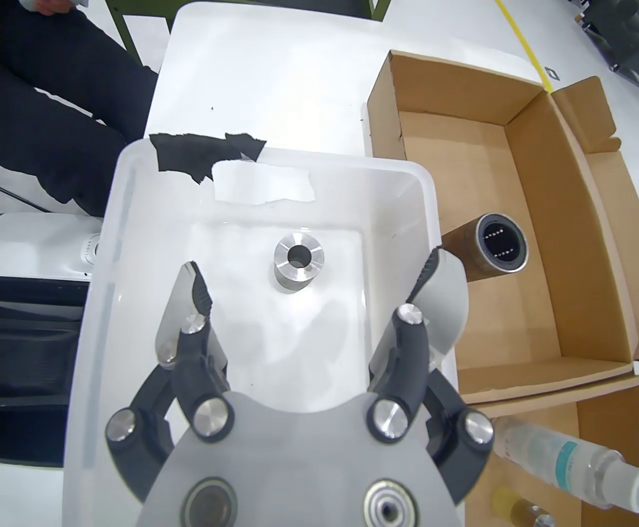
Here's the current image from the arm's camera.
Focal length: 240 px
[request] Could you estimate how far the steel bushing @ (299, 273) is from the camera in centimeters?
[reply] 17.8 cm
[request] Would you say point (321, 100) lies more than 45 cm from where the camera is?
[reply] nope
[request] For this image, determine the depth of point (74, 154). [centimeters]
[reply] 34.5 cm
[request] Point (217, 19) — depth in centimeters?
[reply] 30.8 cm
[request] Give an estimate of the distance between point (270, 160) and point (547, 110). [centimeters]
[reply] 34.8 cm
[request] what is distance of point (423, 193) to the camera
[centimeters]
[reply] 15.6 cm
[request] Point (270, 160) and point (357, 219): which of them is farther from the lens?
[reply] point (357, 219)
